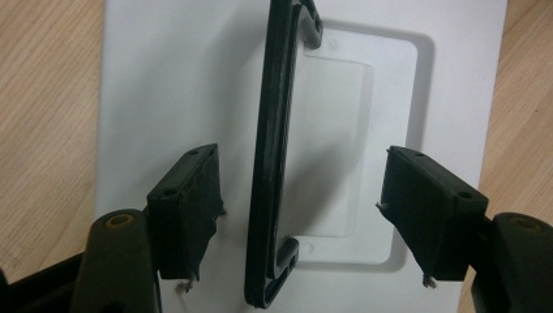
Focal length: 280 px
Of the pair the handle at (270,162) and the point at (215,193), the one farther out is the point at (215,193).
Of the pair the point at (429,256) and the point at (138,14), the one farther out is the point at (138,14).
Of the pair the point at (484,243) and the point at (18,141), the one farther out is the point at (18,141).
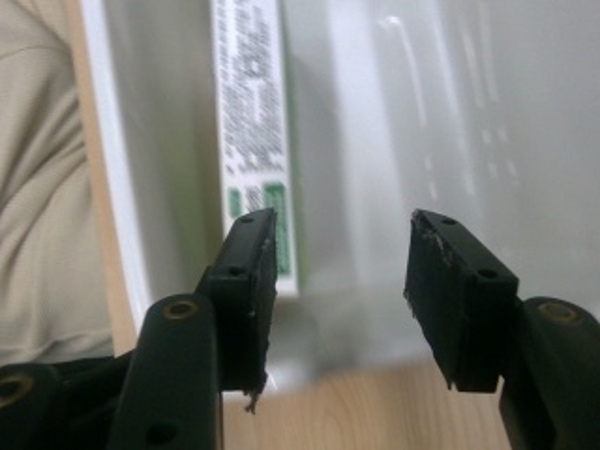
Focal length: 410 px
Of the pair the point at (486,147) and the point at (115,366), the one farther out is the point at (486,147).
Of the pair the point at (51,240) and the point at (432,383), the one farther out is the point at (51,240).
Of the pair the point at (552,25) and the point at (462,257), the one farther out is the point at (552,25).
